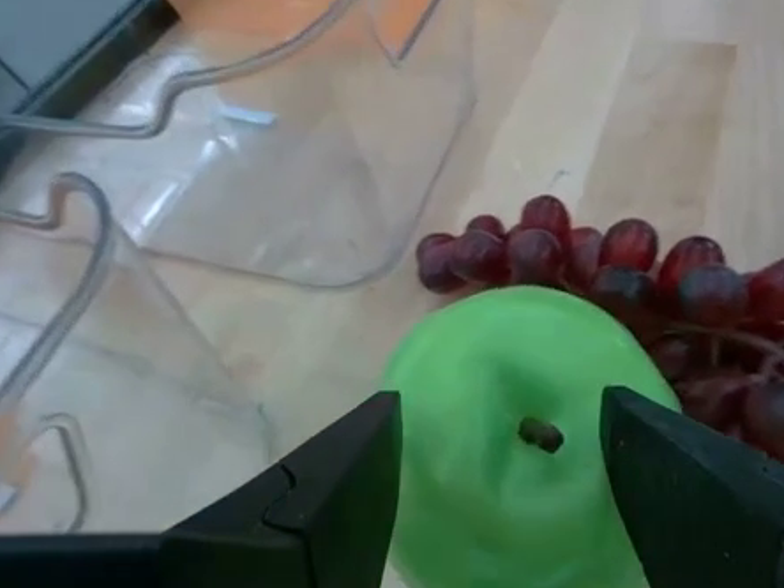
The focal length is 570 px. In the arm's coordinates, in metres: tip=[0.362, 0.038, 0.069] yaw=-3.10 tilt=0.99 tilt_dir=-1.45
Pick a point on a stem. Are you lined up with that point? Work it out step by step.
Stem: pixel (541, 435)
Where the gripper would land if lowered vertically: (502, 438)
Offset right in the picture ~ 0.008 m
Offset up in the picture ~ 0.001 m
Picture right, in the arm's axes = (cos(yaw), sin(yaw)) = (cos(-3.10), sin(-3.10)) = (-0.999, -0.042)
Picture up, in the arm's axes = (-sin(yaw), cos(yaw)) = (0.042, -0.999)
Move = offset right * picture right + offset up * picture up = 0.008 * (-0.999, -0.042) + 0.001 * (0.042, -0.999) = (-0.008, -0.001) m
Target = tip + move = (0.362, 0.038) + (-0.008, -0.001) = (0.354, 0.037) m
Length of the move = sqrt((-0.008)**2 + (-0.001)**2) = 0.008 m
Lined up (within 0.02 m)? 0.008 < 0.02, so yes
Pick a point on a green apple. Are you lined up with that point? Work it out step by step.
Green apple: pixel (509, 550)
Where the gripper would land if lowered vertically: (502, 438)
Offset right in the picture ~ -0.001 m
Offset up in the picture ~ -0.021 m
Picture right, in the arm's axes = (cos(yaw), sin(yaw)) = (cos(-3.10), sin(-3.10)) = (-0.999, -0.042)
Picture up, in the arm's axes = (-sin(yaw), cos(yaw)) = (0.042, -0.999)
Move = offset right * picture right + offset up * picture up = -0.001 * (-0.999, -0.042) + (-0.021) * (0.042, -0.999) = (0.000, 0.021) m
Target = tip + move = (0.362, 0.038) + (0.000, 0.021) = (0.362, 0.059) m
Length of the move = sqrt(0.000**2 + 0.021**2) = 0.021 m
Lined up (within 0.02 m)? 0.021 >= 0.02, so no
